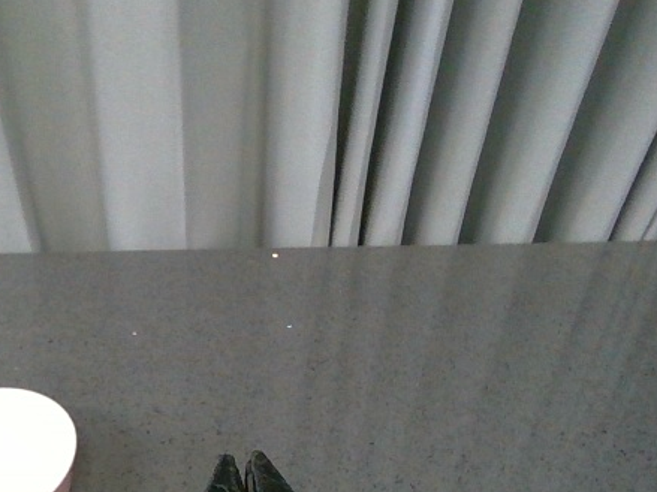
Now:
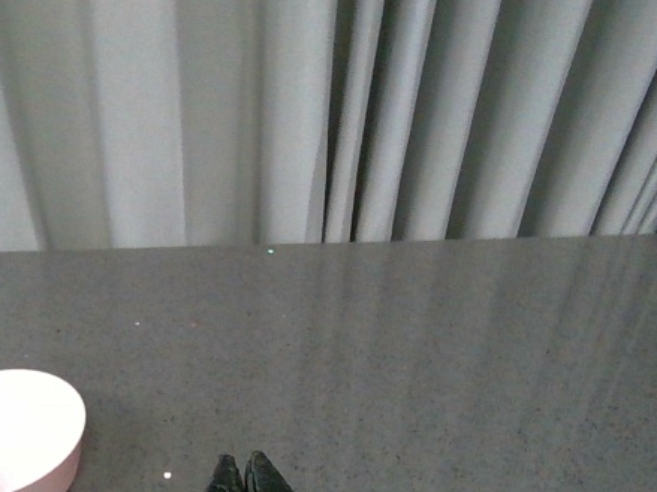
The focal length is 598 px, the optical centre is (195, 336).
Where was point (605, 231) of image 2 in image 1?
[626, 236]
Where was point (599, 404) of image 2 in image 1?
[626, 427]
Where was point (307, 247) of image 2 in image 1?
[313, 251]
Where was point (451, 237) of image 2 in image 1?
[464, 241]
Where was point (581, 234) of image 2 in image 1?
[600, 239]
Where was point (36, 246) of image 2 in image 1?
[29, 247]
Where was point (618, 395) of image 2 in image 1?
[646, 417]
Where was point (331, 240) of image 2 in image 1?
[339, 243]
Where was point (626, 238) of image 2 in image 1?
[647, 244]
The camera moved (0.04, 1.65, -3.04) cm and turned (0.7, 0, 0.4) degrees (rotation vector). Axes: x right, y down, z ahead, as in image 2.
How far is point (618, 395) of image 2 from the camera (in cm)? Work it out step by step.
Same point in image 1: (646, 417)
Lens distortion: too large to triangulate
Depth ≈ 47.3 cm
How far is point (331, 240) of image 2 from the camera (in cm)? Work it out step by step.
Same point in image 1: (339, 243)
Lens distortion: small
Corrected for the turn = (339, 243) rotated by (-0.7, 0, -0.4) degrees = (338, 249)
Parallax in y = 249 - 240 = 9 px, too small to triangulate
Depth ≈ 72.0 cm
